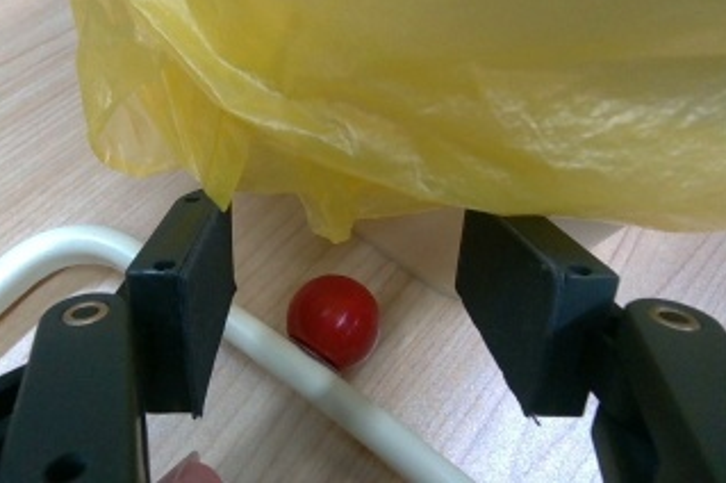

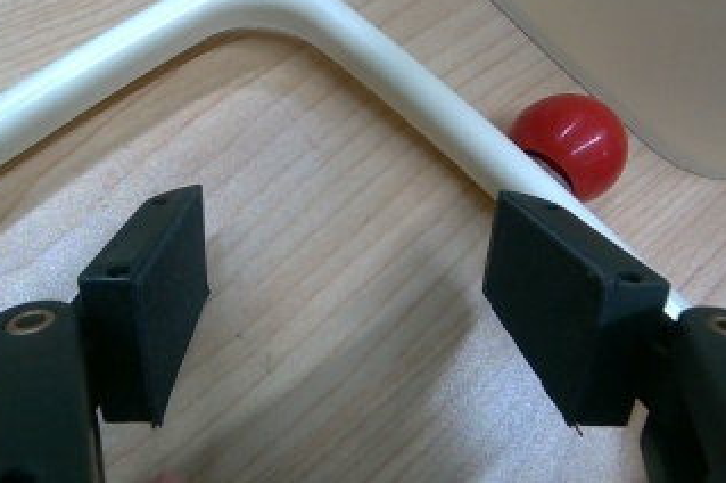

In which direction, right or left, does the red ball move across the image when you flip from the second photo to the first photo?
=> left
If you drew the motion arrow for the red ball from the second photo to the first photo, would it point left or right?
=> left
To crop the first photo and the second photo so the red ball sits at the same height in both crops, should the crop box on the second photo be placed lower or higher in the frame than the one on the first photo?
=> higher
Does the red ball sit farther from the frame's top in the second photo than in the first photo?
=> no
